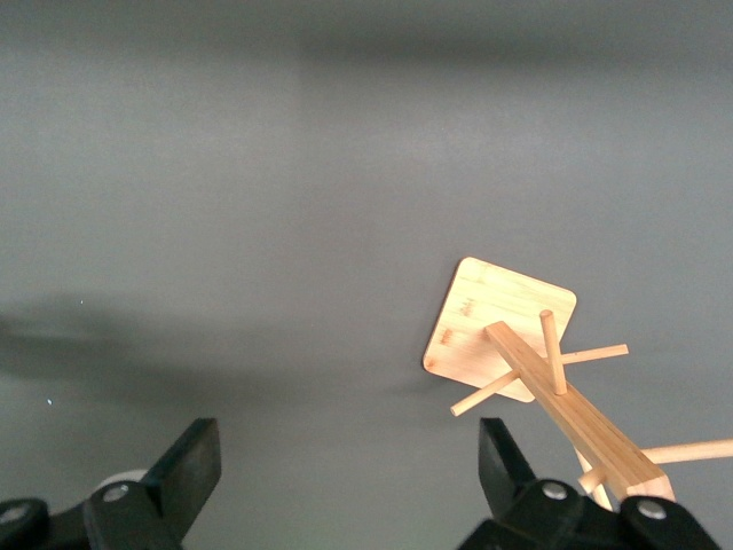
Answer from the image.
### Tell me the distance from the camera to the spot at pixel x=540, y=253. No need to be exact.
567 millimetres.

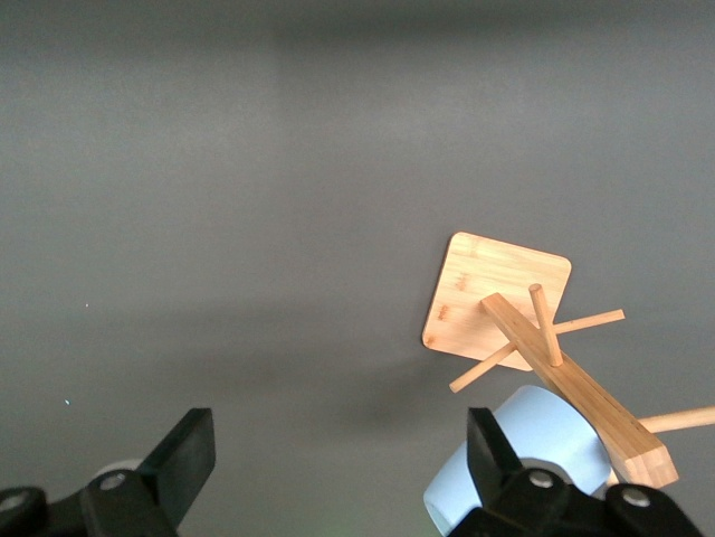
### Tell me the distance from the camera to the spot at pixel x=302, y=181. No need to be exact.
545 millimetres.

